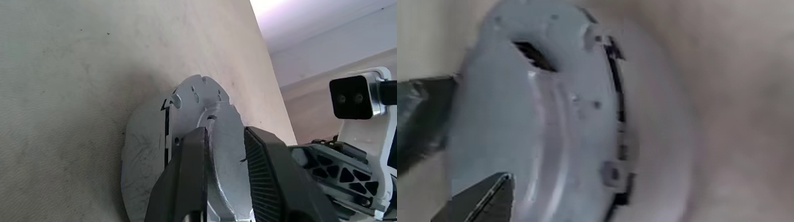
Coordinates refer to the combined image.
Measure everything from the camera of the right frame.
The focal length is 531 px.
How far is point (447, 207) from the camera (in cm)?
8.7
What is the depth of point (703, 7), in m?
0.141
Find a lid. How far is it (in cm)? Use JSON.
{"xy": [556, 143], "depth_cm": 12.4}
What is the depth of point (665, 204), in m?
0.134
